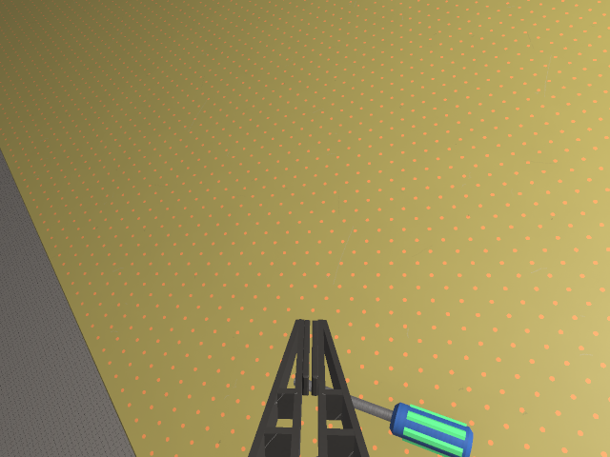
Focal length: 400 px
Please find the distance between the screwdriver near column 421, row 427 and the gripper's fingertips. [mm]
It's 194 mm.
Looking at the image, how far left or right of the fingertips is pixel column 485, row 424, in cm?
My estimate is 12.3 cm to the right.
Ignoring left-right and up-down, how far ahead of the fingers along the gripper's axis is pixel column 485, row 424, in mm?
Something like 104 mm.
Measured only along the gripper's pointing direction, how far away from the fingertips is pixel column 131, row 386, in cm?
Close to 16.7 cm.
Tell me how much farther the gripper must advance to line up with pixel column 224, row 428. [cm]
Roughly 12.7 cm ahead of the tips.
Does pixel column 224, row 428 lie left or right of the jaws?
Left, that's it.
